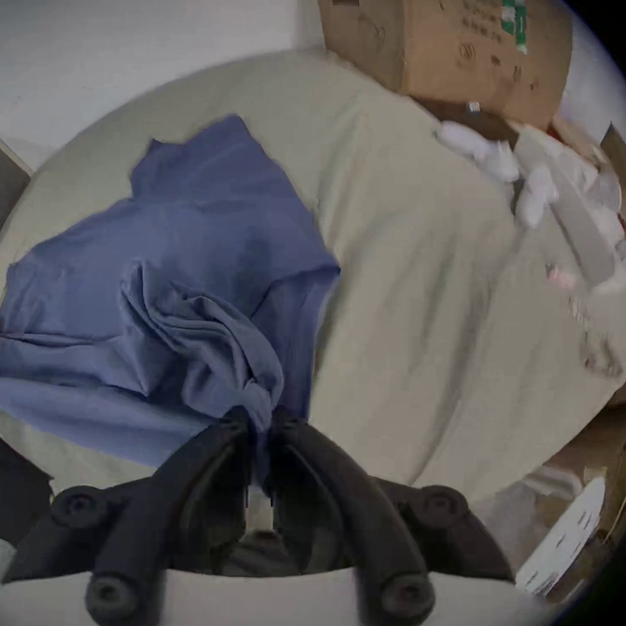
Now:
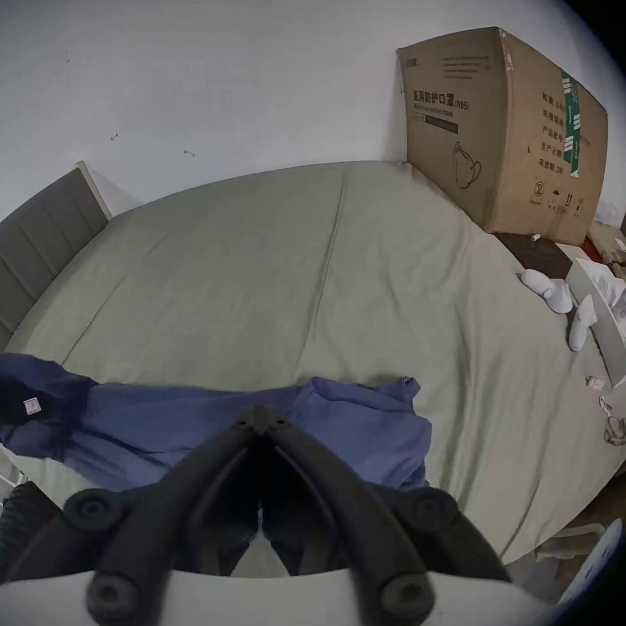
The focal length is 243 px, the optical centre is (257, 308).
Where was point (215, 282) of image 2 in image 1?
[90, 200]
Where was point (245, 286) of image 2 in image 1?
[110, 195]
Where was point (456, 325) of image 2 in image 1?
[321, 182]
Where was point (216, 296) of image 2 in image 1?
[88, 213]
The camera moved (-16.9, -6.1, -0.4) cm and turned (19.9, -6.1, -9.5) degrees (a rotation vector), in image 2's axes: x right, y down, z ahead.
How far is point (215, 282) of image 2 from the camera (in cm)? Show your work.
Same point in image 1: (90, 200)
Lens distortion: too large to triangulate
Depth ≈ 45.6 cm
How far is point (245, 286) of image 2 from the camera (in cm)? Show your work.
Same point in image 1: (110, 195)
Lens distortion: too large to triangulate
Depth ≈ 42.8 cm
